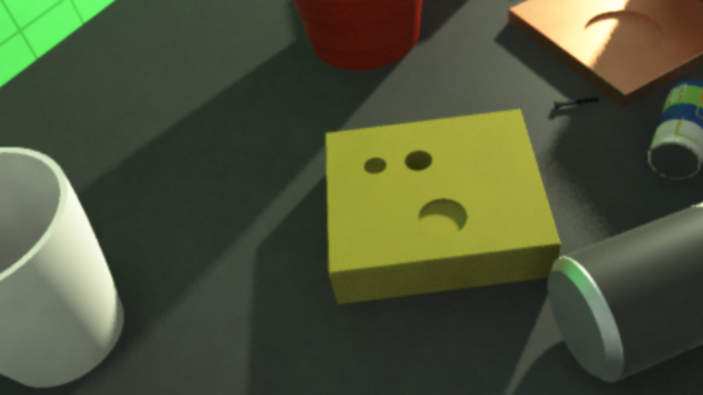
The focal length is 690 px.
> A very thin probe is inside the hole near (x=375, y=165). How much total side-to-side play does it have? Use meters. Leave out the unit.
0.011
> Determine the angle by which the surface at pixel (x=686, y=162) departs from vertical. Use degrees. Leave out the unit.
0
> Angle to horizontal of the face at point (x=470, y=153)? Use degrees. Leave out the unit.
0
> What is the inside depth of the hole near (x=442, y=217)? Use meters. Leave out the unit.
0.003
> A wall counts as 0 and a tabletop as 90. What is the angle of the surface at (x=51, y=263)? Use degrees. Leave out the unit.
5
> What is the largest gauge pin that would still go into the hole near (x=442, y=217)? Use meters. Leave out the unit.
0.023
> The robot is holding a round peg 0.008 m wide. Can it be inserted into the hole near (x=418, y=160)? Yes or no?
Yes
